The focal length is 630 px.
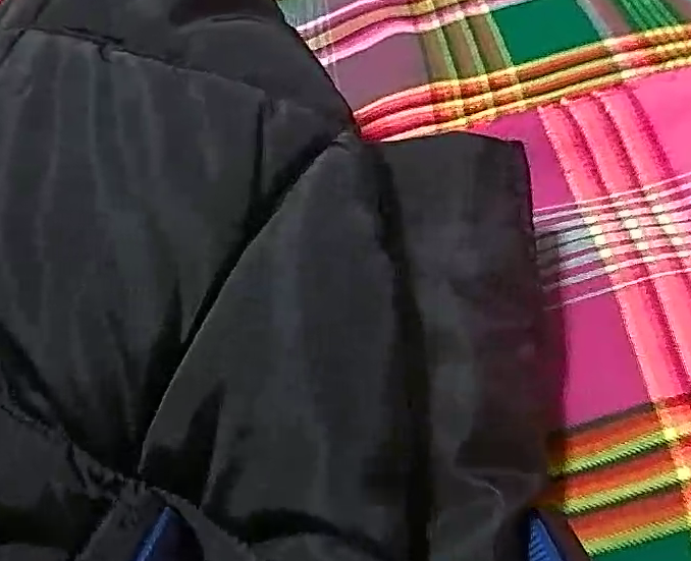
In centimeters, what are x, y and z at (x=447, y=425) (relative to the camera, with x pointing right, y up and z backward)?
(1.8, -2.5, -10.5)

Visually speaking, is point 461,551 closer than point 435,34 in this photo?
Yes

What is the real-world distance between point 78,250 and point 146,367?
1.09 inches

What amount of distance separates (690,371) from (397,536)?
0.076m

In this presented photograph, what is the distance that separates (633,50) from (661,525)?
0.491ft

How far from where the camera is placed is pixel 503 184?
12.8 cm

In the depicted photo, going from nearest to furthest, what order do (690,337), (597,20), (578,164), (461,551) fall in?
(461,551), (690,337), (578,164), (597,20)

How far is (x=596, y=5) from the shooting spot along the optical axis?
0.201m

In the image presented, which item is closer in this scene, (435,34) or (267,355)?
(267,355)

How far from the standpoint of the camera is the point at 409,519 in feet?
0.316

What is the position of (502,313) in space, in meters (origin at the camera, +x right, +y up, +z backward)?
(0.029, -0.006, -0.114)

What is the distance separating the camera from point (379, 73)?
0.222 m

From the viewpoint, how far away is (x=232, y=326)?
0.342 feet

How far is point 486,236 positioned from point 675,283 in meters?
0.053

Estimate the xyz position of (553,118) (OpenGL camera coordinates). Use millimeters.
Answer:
(62, 50, -178)

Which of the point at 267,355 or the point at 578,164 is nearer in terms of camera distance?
the point at 267,355

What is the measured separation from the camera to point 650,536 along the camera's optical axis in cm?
10.7

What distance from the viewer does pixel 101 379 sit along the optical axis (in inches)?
4.25

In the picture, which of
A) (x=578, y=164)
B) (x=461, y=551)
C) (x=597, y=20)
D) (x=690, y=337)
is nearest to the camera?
(x=461, y=551)

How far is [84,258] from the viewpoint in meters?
0.114

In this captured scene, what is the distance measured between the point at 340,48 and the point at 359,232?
15.8 cm

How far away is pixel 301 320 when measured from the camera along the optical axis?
10.2 centimetres
